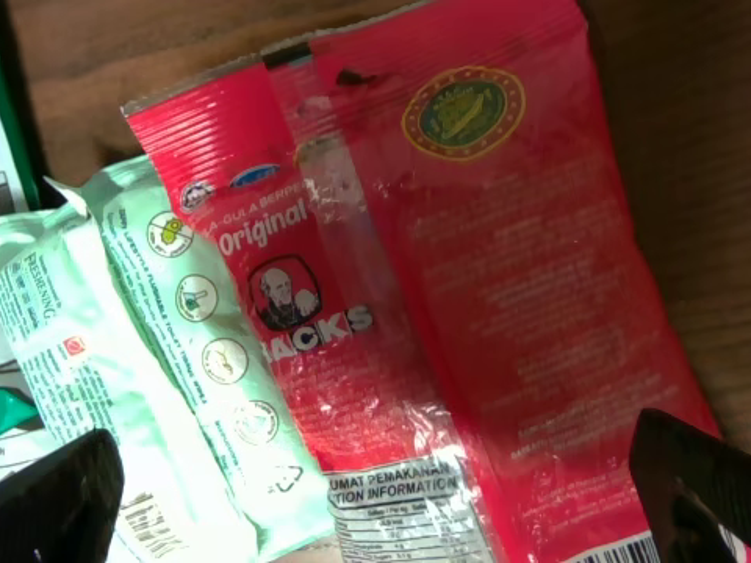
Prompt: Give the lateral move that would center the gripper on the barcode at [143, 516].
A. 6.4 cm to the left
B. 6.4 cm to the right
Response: A

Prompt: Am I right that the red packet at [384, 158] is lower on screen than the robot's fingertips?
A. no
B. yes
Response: A

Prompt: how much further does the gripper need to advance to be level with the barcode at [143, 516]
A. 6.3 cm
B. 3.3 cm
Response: B

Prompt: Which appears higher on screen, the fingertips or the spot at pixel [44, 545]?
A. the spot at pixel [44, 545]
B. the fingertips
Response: B

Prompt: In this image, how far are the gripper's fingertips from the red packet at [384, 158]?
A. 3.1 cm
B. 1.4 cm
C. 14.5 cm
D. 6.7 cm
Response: D

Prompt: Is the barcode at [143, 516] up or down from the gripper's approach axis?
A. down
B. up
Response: A

